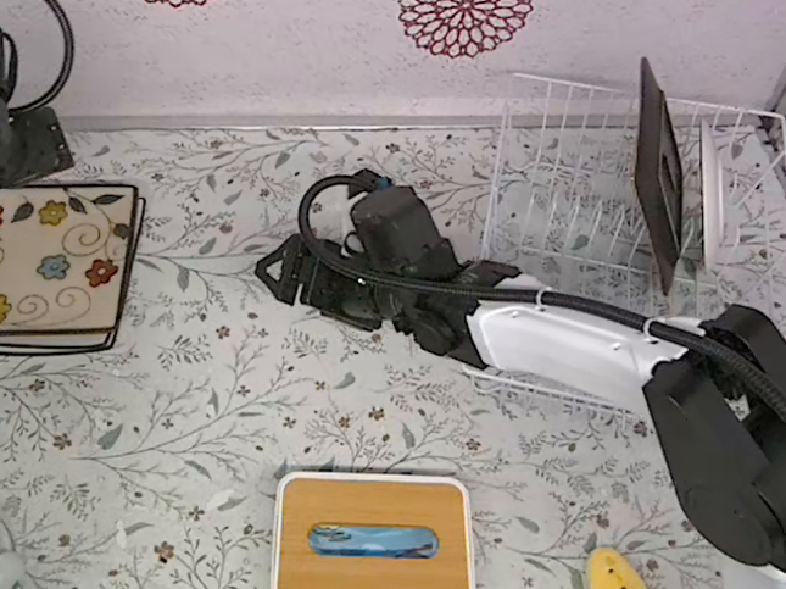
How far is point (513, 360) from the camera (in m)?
0.679
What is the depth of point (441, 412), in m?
0.970
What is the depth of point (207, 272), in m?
1.080
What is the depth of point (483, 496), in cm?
91.8
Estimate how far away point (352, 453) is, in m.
0.943
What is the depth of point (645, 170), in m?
0.929
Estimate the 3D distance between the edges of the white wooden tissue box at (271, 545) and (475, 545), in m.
0.185
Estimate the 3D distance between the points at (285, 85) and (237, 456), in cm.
52.3
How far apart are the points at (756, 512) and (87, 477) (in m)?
0.642
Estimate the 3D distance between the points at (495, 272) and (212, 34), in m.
0.593
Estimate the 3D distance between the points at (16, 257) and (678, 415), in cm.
77.8
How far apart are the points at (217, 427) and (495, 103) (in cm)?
61.6
